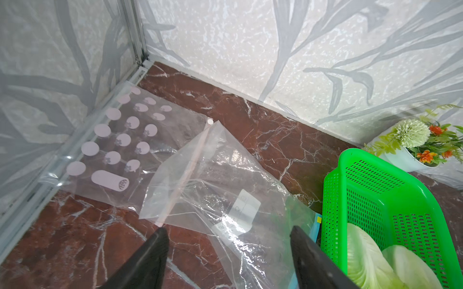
<question>From the tips of the fingers, how far is it to the bag at (213,193)?</question>
<answer>Approx. 10.5 inches.</answer>
